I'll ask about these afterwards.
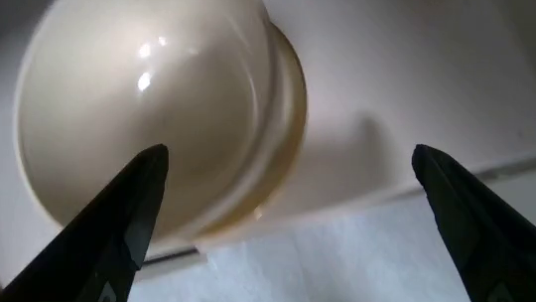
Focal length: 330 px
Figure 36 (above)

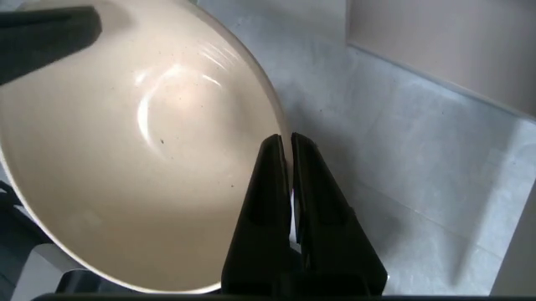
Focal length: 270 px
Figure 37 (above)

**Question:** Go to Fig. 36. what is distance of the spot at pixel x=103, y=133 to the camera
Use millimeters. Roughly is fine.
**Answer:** 184 millimetres

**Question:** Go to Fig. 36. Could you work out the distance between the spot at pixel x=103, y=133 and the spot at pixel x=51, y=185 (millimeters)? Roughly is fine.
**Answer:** 38 millimetres

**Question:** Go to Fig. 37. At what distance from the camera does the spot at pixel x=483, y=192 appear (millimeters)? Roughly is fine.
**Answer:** 572 millimetres

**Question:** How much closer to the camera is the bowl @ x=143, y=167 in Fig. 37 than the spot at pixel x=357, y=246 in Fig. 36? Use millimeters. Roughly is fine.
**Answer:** 379 millimetres

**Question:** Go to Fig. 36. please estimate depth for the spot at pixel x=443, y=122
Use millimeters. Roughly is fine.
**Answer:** 169 millimetres

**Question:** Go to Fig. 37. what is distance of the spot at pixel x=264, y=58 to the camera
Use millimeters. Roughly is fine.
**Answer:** 701 millimetres

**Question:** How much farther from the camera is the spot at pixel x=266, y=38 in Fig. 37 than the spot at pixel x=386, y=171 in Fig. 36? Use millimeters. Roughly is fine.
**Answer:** 521 millimetres

